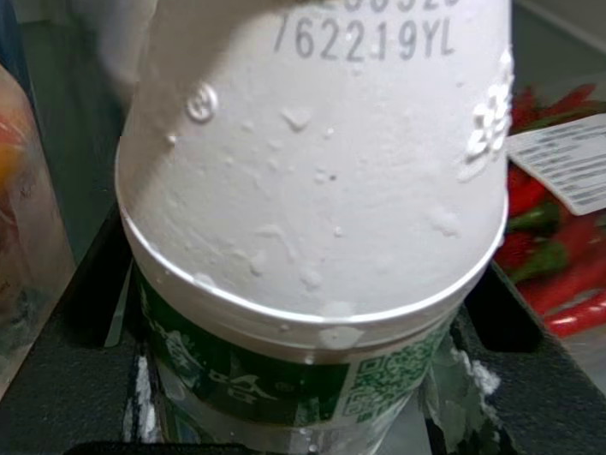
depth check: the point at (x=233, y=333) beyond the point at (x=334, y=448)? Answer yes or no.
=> No
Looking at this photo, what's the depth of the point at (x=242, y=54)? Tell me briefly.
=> About 6 centimetres.
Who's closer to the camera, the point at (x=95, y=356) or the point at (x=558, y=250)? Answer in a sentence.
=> The point at (x=95, y=356) is closer to the camera.
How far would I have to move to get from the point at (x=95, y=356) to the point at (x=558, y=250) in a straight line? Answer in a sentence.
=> I get 18 centimetres.
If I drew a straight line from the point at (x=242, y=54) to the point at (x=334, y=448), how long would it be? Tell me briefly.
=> roughly 7 centimetres
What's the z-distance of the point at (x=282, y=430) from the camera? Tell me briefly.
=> About 9 centimetres.
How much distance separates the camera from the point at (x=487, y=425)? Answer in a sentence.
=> I'd estimate 8 centimetres.
